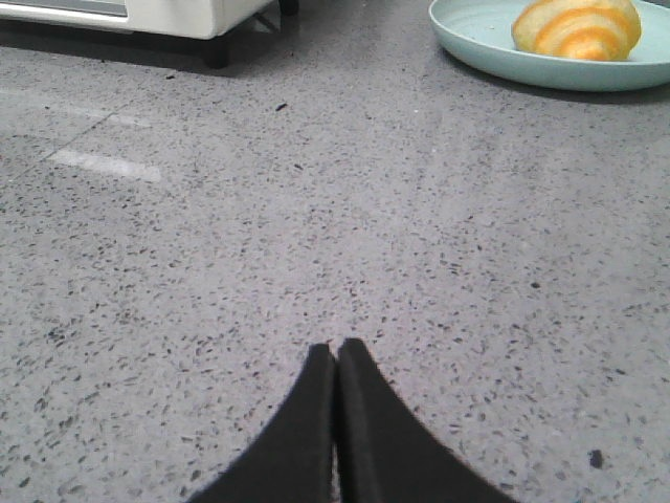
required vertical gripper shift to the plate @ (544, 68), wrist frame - Up: 5.8 cm.
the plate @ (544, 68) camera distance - 32.0 cm.
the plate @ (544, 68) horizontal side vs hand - Right.
